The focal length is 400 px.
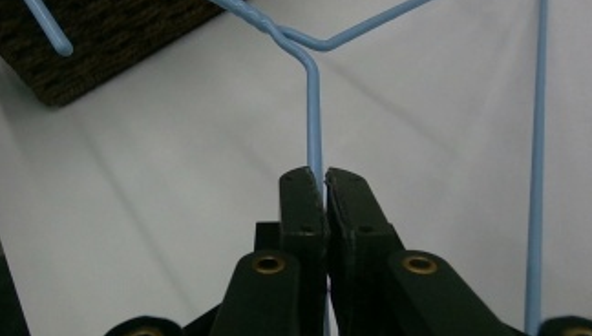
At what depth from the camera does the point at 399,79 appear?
235mm

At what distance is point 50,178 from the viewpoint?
0.237 m

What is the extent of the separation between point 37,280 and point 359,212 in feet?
0.636

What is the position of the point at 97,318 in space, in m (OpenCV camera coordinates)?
(-0.094, 0.072, 0.184)

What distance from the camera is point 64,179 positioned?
23.4 centimetres

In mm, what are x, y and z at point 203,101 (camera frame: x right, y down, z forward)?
(-59, -42, 251)

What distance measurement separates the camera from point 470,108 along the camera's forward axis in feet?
0.706

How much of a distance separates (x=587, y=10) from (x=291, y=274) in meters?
0.269

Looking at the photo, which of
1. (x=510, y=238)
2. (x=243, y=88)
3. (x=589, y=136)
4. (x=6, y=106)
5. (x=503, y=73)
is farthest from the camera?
(x=6, y=106)

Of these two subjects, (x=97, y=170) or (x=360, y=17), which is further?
(x=360, y=17)

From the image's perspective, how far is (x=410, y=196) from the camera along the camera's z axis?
193mm

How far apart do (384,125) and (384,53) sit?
2.19 inches

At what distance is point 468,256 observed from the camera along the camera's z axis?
0.567ft

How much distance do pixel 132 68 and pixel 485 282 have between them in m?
0.256

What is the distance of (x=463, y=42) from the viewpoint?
24.2 centimetres

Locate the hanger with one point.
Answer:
(313, 95)

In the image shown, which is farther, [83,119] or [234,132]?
[83,119]

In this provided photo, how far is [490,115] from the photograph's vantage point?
210mm
